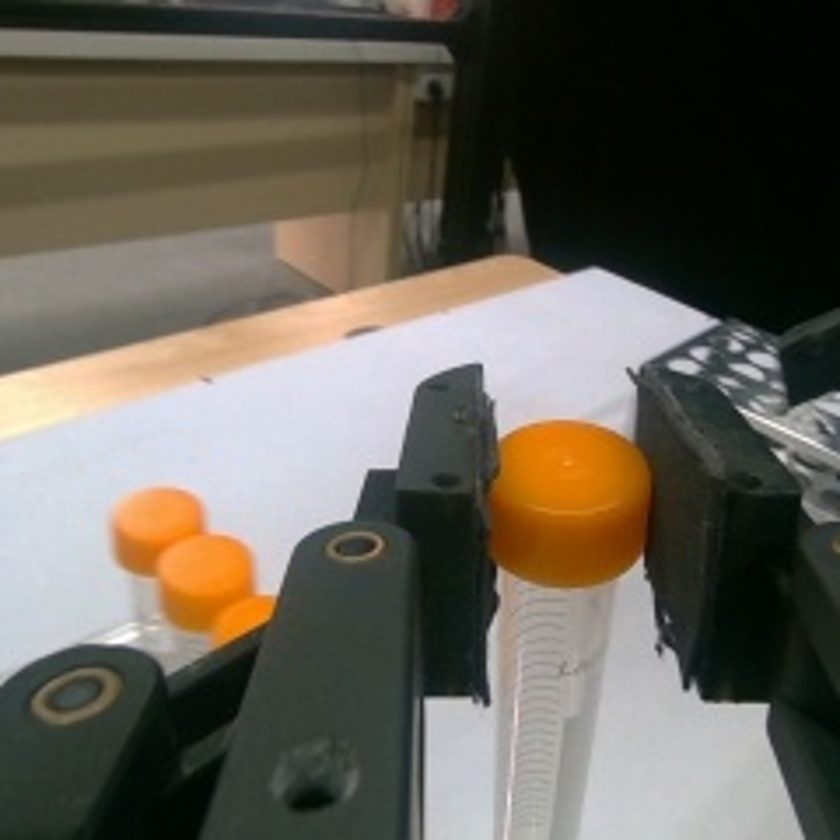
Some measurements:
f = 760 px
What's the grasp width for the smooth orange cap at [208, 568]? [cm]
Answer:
Best guess: 2.0 centimetres.
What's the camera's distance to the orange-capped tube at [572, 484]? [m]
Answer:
Close to 0.097 metres.
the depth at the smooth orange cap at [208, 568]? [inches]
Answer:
Close to 6.6 inches.
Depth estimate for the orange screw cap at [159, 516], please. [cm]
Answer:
18.0 centimetres, roughly.
